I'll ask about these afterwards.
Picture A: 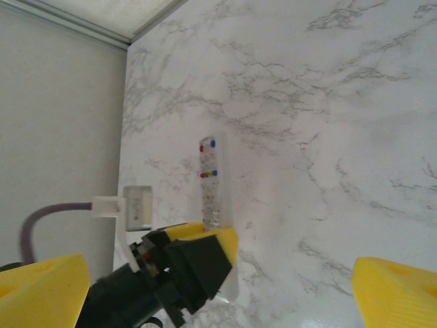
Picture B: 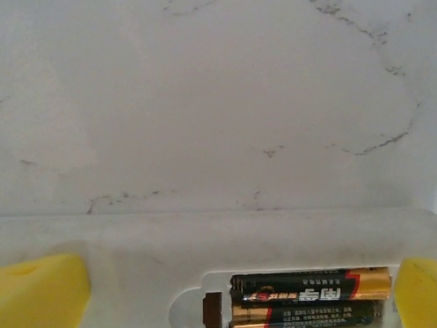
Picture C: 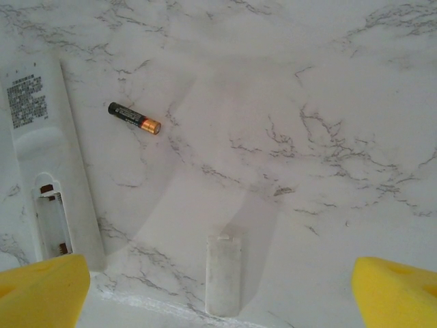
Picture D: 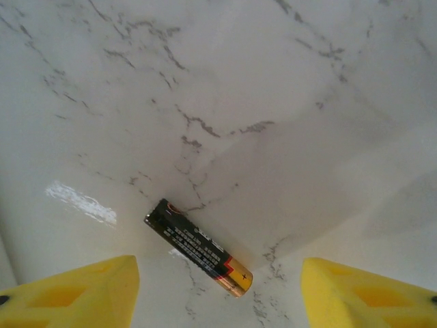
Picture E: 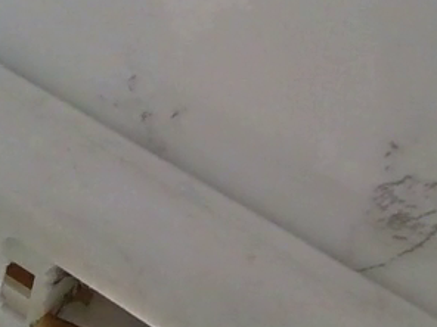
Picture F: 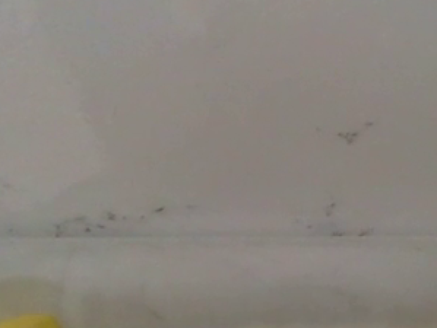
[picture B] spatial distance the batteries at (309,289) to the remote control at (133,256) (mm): 49
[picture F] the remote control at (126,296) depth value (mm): 92
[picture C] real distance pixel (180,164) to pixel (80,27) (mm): 147
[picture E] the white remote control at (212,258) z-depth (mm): 74
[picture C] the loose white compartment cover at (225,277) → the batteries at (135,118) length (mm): 135
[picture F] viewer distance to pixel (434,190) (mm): 104
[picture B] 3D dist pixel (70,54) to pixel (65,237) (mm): 51
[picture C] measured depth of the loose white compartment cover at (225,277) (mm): 192
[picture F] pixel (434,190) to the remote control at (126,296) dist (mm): 59
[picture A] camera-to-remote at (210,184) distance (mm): 303
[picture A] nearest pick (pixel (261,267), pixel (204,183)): pixel (204,183)
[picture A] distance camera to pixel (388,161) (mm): 263
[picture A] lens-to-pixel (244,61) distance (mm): 417
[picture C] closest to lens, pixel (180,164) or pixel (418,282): pixel (418,282)
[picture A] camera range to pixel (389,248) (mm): 256
